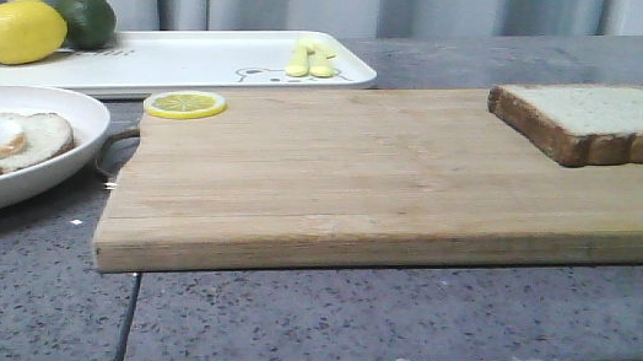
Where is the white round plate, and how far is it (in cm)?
(88, 122), 39.4 cm
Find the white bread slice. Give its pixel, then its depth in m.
(571, 136), 0.320 m
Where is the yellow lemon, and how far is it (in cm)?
(16, 31), 58.9 cm
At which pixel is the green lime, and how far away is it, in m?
(91, 21), 0.656 m
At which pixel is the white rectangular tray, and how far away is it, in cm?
(287, 68), 57.0 cm
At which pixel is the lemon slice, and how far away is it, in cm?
(211, 104), 41.2 cm
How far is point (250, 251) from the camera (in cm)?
25.7
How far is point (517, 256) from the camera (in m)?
0.262
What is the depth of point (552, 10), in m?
0.839
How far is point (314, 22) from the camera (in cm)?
83.3
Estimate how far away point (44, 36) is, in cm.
60.8
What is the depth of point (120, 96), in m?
0.497
